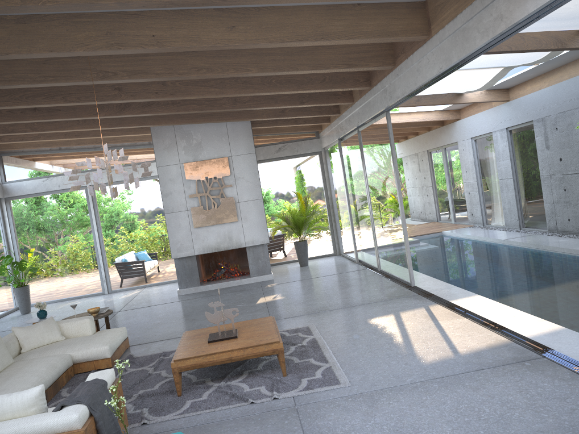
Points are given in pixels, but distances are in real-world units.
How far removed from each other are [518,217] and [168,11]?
9979 mm

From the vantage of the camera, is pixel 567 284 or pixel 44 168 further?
pixel 44 168

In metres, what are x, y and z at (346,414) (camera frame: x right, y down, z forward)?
(0.42, 1.48, 3.78)

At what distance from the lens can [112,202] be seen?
12319 millimetres

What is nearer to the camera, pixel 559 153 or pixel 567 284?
pixel 567 284

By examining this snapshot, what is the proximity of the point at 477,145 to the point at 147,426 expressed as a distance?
12.0 meters

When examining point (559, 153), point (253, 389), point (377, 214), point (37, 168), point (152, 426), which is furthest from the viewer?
point (37, 168)

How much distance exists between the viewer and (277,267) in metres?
12.3

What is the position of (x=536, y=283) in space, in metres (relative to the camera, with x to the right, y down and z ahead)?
(3.46, 0.94, 7.07)

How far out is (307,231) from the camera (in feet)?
38.7

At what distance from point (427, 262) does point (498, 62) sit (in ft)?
12.9

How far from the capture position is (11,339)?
19.8ft

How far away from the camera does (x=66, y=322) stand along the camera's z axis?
658 cm

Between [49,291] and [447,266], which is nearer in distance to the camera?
[447,266]

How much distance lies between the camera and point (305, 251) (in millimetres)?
11717

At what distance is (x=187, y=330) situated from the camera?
23.8 ft

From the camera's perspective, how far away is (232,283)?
10.5 metres

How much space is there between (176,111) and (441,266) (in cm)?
556

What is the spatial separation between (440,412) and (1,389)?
3915 mm

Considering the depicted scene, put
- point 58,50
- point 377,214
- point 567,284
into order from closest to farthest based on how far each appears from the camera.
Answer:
point 58,50 < point 567,284 < point 377,214

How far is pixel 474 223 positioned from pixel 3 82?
12.3m

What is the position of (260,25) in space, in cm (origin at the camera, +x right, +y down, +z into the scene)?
(-30, -197, 519)

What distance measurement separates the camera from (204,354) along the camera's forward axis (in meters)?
4.69
